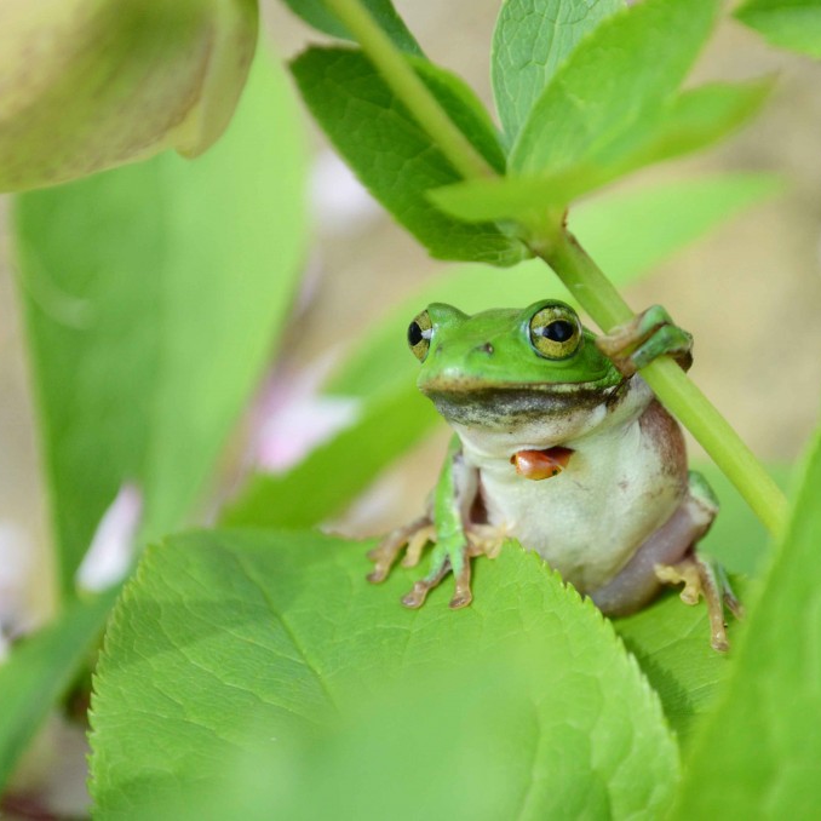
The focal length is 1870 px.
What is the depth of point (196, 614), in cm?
13.3
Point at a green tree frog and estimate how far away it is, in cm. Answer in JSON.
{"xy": [561, 460], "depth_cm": 15.5}
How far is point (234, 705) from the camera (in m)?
0.126
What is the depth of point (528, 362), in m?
0.148
